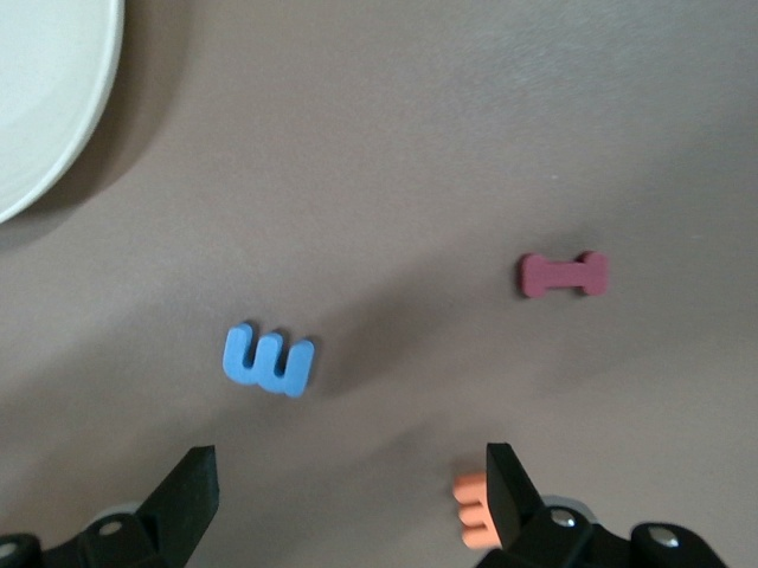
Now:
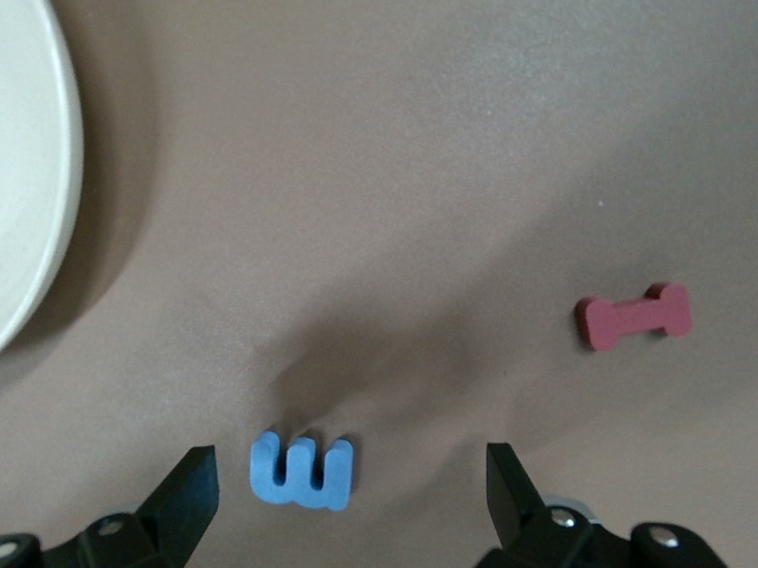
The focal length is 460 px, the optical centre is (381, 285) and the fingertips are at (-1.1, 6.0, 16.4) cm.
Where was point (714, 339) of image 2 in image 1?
[622, 304]
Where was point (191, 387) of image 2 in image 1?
[183, 275]
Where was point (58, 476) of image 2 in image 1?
[53, 335]
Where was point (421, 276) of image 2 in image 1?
[397, 212]
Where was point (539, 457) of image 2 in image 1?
[466, 379]
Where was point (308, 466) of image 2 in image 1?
[274, 356]
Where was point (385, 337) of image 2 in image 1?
[358, 258]
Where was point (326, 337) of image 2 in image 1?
[309, 252]
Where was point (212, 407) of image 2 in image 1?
[199, 295]
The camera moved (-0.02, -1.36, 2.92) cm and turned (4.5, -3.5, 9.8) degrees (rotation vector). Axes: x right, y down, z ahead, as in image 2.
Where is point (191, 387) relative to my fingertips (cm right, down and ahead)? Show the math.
Same point in image 1: (183, 275)
Lens distortion: small
With the camera's turn undone = (183, 275) rotated by (-4.5, 3.5, -9.8) degrees = (219, 342)
Parallax in y = 342 - 387 = -45 px
Pixels from centre = 342 - 285 = 57 px
Depth = (focal length * move down - pixels from centre * move ahead) / parallax = (460 * (-1.36) - 57 * 2.92) / (-45) = (-625.6 - 166.44) / (-45) = -792.04 / (-45) = 17.6 cm
Right of the camera = (x - centre x) * depth / focal length = (191 - 381) * 17.6 / 460 = -7.3 cm
Down from the camera = (y - centre y) * depth / focal length = (387 - 285) * 17.6 / 460 = 3.9 cm
Offset = (right, down, depth) - fingertips = (-7.3, 3.9, 17.6) - (-1.1, 6.0, 16.4) = (-6.2, -2.1, 1.2) cm
Is that point where the fingertips would close? no
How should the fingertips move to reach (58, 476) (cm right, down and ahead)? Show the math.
Same point in image 1: (53, 335)
Lens distortion: small
With the camera's turn undone = (53, 335) rotated by (-4.5, 3.5, -9.8) degrees = (105, 421)
Parallax in y = 421 - 476 = -55 px
Pixels from centre = 421 - 285 = 136 px
Depth = (focal length * move down - pixels from centre * move ahead) / parallax = (460 * (-1.36) - 136 * 2.92) / (-55) = (-625.6 - 397.12) / (-55) = -1022.72 / (-55) = 18.6 cm
Right of the camera: about -13.3 cm
Down from the camera: about 7.8 cm
Offset = (right, down, depth) - fingertips = (-13.3, 7.8, 18.6) - (-1.1, 6.0, 16.4) = (-12.2, 1.8, 2.2) cm
Is that point where the fingertips would close? no
